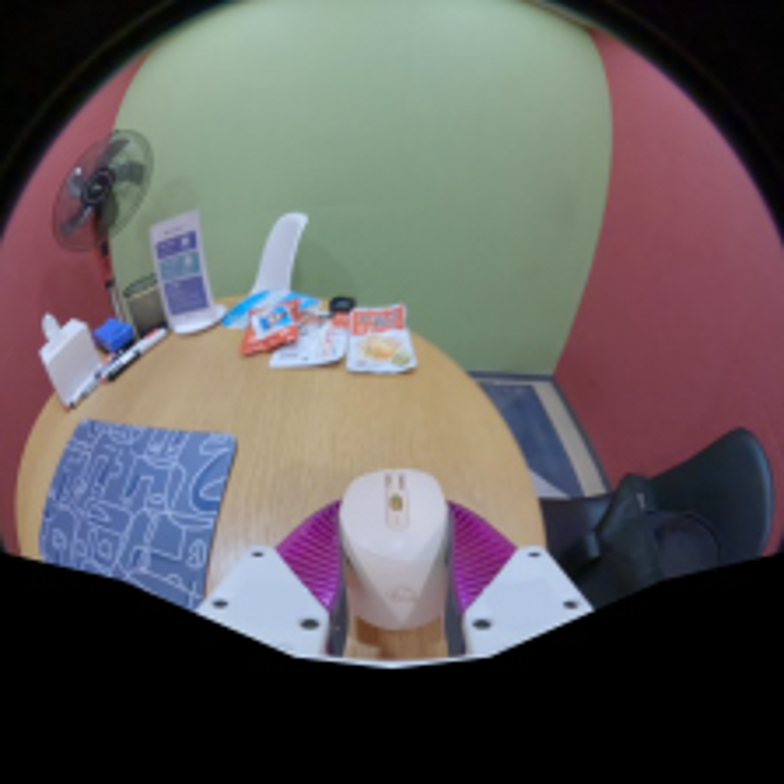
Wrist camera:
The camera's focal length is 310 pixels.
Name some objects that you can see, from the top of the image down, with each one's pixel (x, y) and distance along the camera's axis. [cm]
1. white sign stand: [176, 246], 34.3 cm
2. white chair: [274, 271], 81.1 cm
3. red snack packet: [267, 330], 39.0 cm

